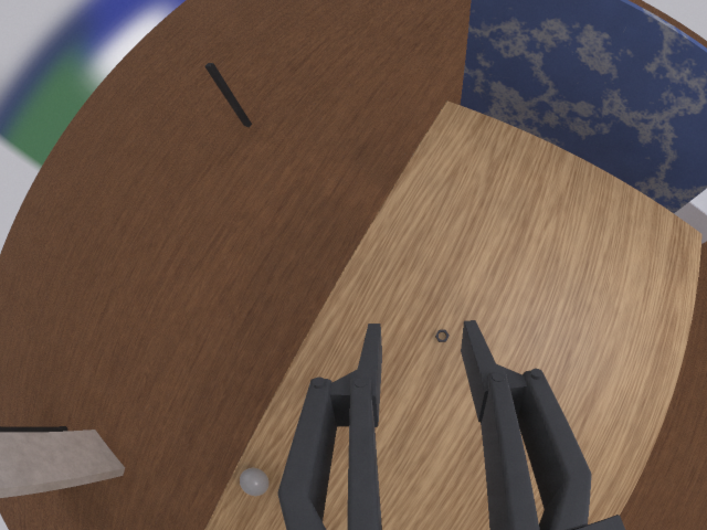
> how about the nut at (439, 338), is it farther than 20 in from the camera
no
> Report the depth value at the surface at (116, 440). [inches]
It's about 57 in away.
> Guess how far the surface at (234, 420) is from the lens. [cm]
136 cm from the camera.
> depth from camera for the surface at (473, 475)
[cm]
Close to 36 cm.
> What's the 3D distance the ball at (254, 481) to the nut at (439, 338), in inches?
About 13 in.
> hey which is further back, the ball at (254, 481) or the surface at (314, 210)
Probably the surface at (314, 210).
